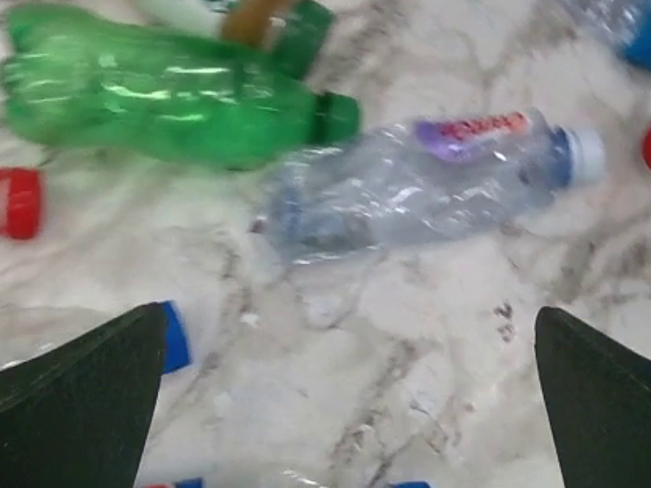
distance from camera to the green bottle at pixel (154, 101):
273 millimeters.
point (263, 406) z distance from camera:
298 millimeters.
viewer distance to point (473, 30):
364 millimeters.
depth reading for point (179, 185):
320 millimeters.
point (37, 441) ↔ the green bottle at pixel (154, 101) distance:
201 millimeters.
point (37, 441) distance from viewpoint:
97 millimeters.
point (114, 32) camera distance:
274 millimeters.
